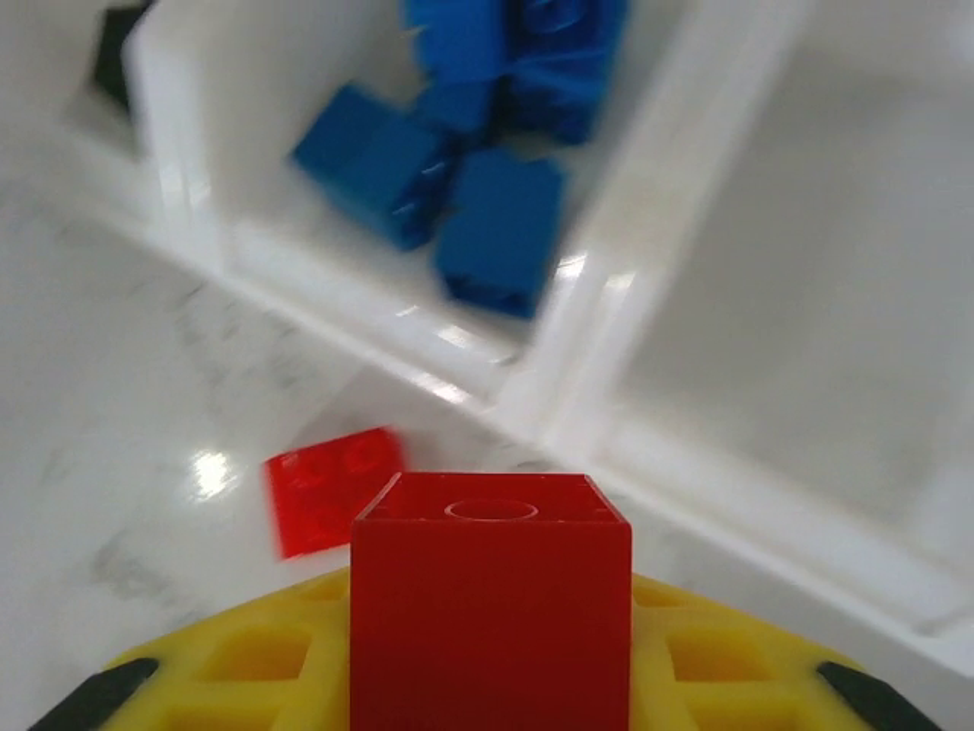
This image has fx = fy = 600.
With the small red square plastic brick at (492,579) as the destination, does the white plastic three-compartment tray at (746,351) travel closer to the camera or farther from the camera?
closer
Is the blue brick at (498,242) less than 61 millimetres wide from edge to edge? (Y/N)
Y
The white plastic three-compartment tray at (746,351) stays put; if you carried the small red square plastic brick at (492,579) there, would you move it right or left across the image?
right
